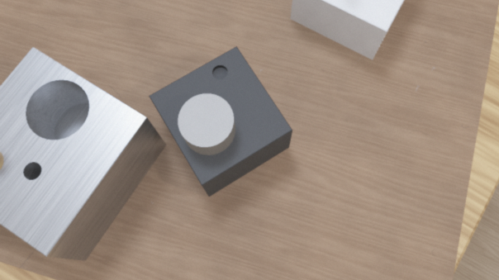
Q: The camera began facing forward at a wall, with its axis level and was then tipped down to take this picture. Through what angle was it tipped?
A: 76 degrees.
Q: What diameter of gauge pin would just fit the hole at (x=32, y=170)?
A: 0.010 metres.
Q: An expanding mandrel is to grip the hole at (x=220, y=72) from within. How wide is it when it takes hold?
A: 0.010 metres.
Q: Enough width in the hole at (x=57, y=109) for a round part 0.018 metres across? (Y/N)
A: Y.
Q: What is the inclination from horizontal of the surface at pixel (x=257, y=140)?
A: 0 degrees.
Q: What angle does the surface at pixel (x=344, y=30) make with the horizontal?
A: 90 degrees.
